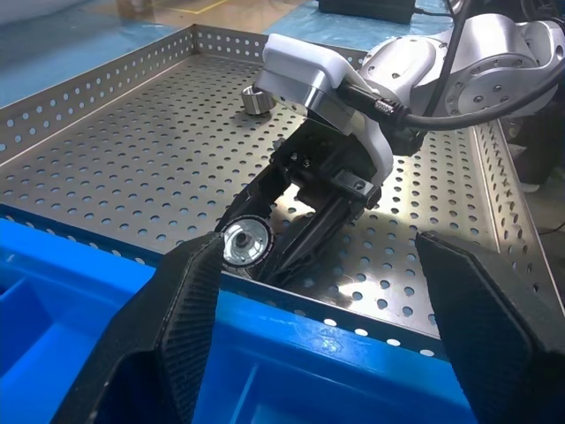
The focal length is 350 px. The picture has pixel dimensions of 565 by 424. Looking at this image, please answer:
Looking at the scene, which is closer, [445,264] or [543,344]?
[543,344]

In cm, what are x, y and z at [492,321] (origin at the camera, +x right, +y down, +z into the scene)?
(4.2, 2.1, 6.7)

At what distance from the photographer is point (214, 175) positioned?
11.47 inches

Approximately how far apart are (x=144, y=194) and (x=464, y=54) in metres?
0.241

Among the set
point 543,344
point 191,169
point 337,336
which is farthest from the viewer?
point 191,169

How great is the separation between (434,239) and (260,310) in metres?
0.067

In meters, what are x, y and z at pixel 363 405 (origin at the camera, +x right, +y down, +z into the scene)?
(0.030, 0.069, 0.124)

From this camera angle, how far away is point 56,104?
324mm

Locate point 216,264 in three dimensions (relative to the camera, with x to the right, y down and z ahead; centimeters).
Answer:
(-1.8, 1.4, 9.6)

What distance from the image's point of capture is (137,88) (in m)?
0.415

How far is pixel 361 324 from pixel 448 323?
7.8 centimetres

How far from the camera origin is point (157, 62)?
0.444m

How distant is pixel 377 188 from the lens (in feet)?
0.694

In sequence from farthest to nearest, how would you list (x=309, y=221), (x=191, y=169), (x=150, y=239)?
1. (x=191, y=169)
2. (x=150, y=239)
3. (x=309, y=221)

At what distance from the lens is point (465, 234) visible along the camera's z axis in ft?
0.827

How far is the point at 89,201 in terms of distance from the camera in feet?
0.849

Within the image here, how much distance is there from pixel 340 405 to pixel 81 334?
127 mm

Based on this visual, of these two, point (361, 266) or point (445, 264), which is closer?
point (445, 264)

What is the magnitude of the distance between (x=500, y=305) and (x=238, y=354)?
96 millimetres

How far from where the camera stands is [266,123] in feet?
1.198

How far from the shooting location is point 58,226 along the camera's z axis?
0.189 metres

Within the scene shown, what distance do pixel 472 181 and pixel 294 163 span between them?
0.186 metres
